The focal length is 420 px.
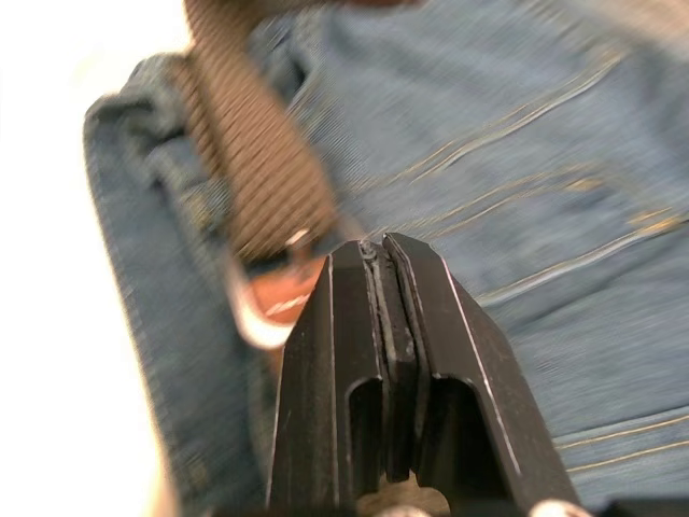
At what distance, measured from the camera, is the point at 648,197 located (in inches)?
7.69

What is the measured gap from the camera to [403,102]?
0.230 m

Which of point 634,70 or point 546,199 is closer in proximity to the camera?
point 546,199

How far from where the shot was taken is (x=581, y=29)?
0.265 meters

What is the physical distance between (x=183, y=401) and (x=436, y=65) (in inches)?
8.91

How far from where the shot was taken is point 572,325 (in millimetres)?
153

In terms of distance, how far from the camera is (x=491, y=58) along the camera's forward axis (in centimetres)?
25.7

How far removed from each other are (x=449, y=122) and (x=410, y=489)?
19.3cm

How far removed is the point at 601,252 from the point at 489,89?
0.384 ft

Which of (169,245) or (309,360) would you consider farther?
(169,245)

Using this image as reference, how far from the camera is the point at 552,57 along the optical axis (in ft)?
0.841

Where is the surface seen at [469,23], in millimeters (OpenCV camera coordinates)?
(80, -151, 275)

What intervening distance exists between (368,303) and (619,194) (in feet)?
0.595

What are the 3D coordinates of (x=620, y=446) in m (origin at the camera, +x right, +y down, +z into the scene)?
(0.085, 0.060, 0.132)

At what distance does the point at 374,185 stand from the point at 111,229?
113 mm

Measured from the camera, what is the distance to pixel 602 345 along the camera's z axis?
0.149 m

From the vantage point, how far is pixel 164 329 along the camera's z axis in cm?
15.2

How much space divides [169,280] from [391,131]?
12.6cm

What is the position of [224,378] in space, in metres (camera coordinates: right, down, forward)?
(-0.041, 0.041, 0.141)

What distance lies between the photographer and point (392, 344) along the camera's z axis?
0.062 metres

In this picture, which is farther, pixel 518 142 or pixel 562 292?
pixel 518 142

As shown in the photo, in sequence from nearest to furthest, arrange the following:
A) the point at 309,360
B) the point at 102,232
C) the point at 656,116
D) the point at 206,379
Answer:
the point at 309,360
the point at 206,379
the point at 102,232
the point at 656,116

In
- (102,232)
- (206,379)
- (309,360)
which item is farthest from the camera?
(102,232)
